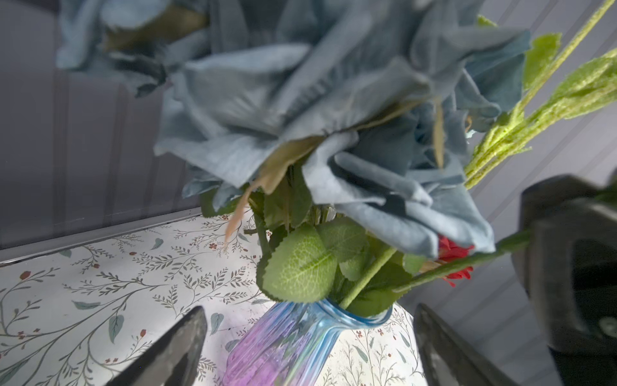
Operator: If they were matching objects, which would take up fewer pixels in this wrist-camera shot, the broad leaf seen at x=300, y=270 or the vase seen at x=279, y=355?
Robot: The vase.
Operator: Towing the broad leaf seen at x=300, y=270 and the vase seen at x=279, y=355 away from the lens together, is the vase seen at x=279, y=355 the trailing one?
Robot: No.
